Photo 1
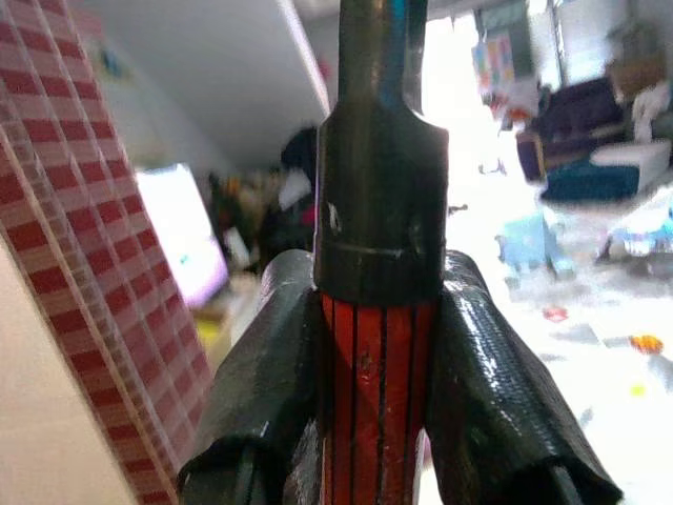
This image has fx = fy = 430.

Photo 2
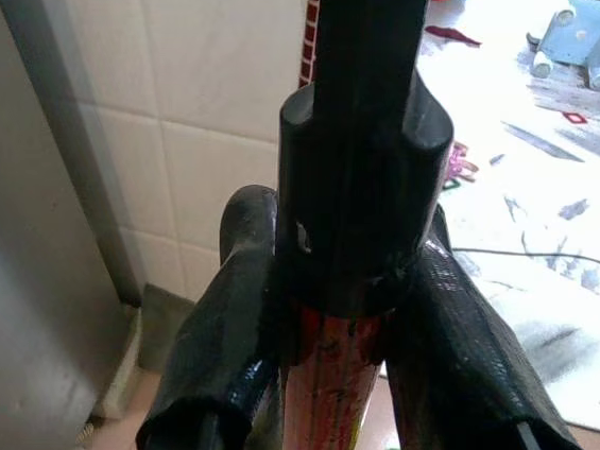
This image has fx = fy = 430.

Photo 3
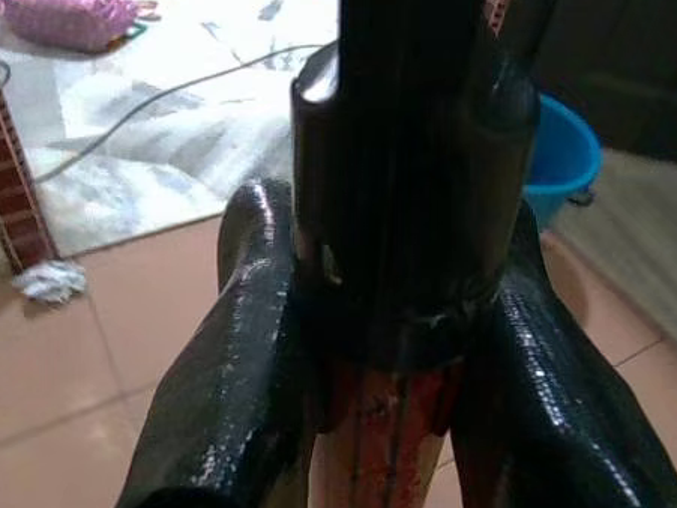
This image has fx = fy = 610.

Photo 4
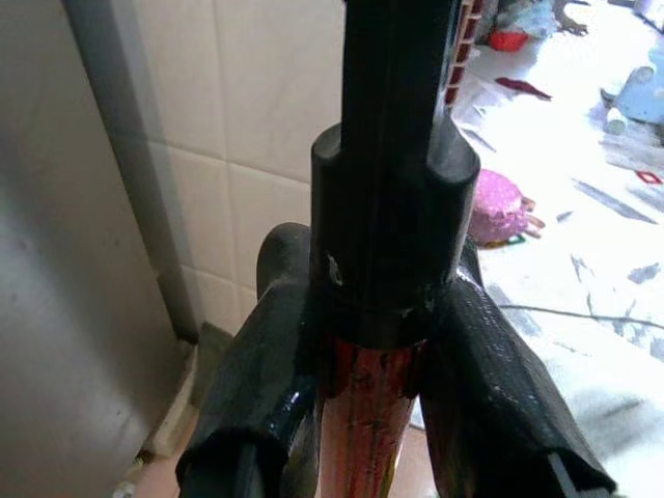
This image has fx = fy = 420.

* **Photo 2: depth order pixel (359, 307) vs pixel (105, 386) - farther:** pixel (105, 386)
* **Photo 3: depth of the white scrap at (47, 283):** 96.2cm
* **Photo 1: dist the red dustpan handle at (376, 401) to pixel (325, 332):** 1.5cm
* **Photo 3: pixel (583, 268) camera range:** 113.8cm
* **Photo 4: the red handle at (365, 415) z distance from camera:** 8.6cm
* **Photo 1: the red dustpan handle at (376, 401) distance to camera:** 7.4cm
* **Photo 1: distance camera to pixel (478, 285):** 7.5cm
